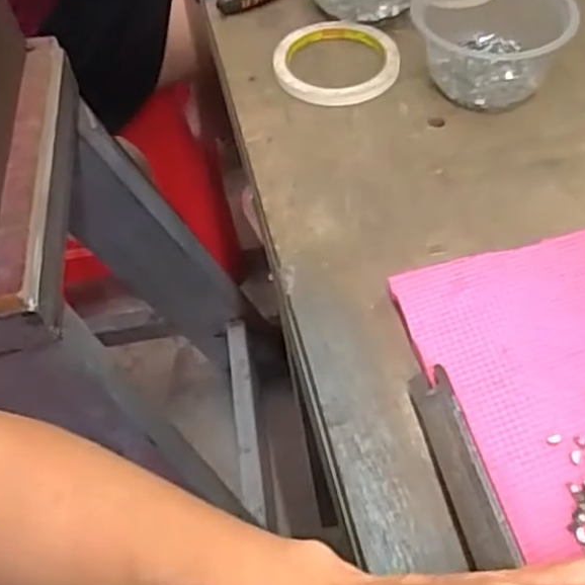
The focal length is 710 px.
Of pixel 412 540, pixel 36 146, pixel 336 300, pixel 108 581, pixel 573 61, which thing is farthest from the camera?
pixel 36 146

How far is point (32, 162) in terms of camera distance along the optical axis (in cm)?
57.5

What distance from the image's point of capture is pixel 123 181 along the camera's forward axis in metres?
0.786

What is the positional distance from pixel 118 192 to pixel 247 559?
572mm

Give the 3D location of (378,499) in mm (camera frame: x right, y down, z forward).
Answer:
(42, 100, 352)

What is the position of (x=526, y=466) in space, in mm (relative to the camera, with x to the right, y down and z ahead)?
(114, 84, 343)

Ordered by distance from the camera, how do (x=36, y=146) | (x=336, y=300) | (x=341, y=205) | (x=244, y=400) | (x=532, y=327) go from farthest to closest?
1. (x=244, y=400)
2. (x=36, y=146)
3. (x=341, y=205)
4. (x=336, y=300)
5. (x=532, y=327)

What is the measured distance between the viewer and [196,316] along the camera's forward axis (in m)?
1.044

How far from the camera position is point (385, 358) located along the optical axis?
39.6 centimetres

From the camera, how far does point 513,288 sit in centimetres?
40.0

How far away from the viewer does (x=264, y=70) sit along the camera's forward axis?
1.777ft

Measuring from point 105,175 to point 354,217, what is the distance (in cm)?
39.3

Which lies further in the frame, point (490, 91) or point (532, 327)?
point (490, 91)

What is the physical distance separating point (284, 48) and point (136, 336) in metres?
0.652

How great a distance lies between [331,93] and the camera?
0.524m

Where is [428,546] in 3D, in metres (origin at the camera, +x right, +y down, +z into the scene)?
(0.064, 0.117, 0.337)

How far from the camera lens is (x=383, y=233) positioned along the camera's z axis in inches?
17.71

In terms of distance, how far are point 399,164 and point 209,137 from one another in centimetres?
83.4

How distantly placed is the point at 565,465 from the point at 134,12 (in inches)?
29.76

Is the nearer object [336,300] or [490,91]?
[336,300]

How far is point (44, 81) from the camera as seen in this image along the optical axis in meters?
0.641

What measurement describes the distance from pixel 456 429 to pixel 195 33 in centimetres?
68.6

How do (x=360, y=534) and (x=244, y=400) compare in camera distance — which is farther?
(x=244, y=400)
